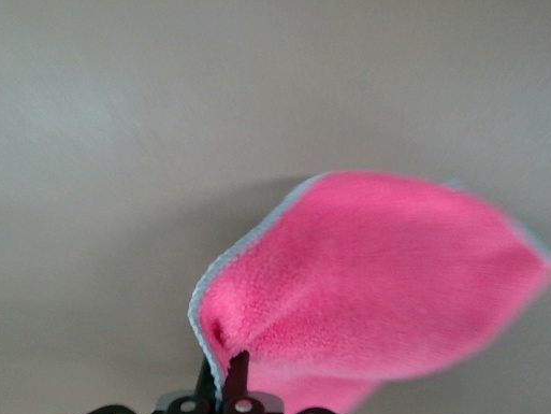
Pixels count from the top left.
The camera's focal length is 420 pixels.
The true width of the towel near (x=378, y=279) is 0.13 metres.
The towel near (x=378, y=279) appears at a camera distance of 0.24 metres.
